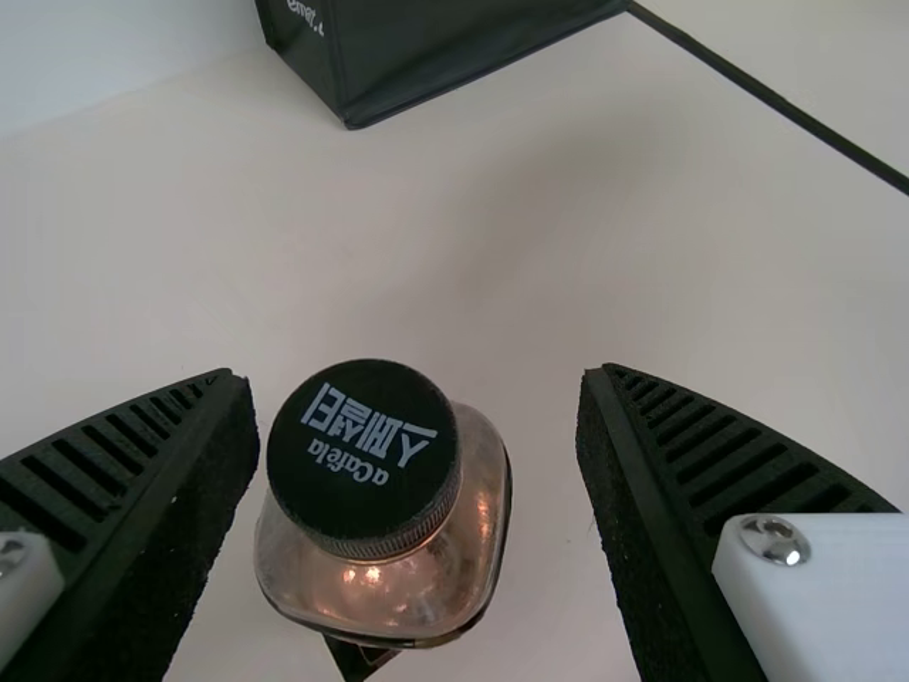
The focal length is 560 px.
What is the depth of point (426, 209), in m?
0.36
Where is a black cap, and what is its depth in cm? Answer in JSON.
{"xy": [364, 462], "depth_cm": 10.6}
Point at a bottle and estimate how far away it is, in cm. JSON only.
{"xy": [384, 522], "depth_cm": 10.1}
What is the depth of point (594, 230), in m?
0.35
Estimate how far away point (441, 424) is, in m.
0.11
